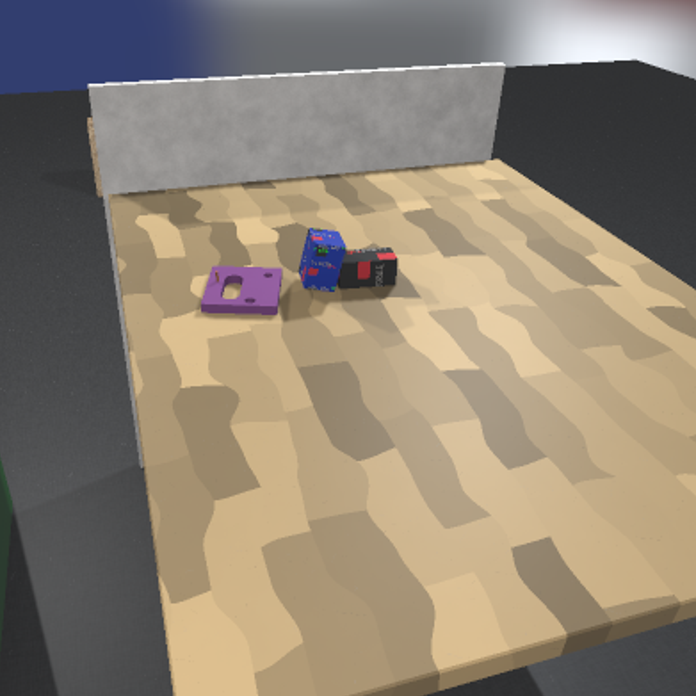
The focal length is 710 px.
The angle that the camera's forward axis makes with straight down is 55°.
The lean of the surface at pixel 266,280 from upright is 89°.
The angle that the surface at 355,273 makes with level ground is 90°.
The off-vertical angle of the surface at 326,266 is 0°.
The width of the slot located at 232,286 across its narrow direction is 1.1 inches.
